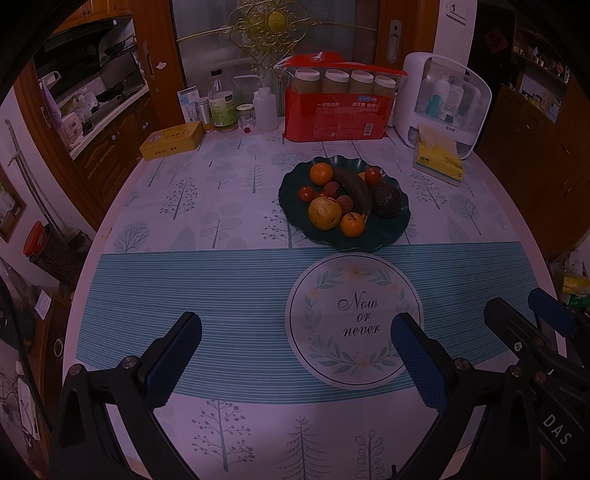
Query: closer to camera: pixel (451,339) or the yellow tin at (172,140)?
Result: pixel (451,339)
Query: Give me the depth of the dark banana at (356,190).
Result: 361 mm
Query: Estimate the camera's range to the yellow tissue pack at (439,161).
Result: 435 mm
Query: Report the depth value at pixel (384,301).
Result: 307 mm
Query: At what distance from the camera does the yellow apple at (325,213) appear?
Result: 336 mm
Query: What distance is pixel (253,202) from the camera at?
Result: 417 mm
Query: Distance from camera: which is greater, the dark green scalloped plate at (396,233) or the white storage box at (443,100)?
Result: the white storage box
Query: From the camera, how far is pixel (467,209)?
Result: 413 mm
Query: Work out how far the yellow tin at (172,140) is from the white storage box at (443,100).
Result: 784 mm
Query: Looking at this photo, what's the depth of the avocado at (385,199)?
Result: 349 mm
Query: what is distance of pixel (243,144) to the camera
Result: 543 mm
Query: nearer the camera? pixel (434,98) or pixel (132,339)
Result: pixel (132,339)
